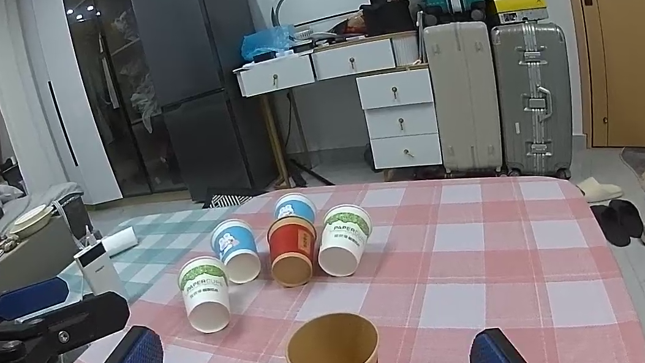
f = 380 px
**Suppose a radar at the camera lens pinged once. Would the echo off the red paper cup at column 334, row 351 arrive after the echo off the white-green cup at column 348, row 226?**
no

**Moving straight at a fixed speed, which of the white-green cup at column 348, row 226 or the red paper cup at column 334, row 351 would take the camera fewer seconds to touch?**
the red paper cup

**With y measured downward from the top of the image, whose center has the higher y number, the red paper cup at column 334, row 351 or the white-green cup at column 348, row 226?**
the red paper cup

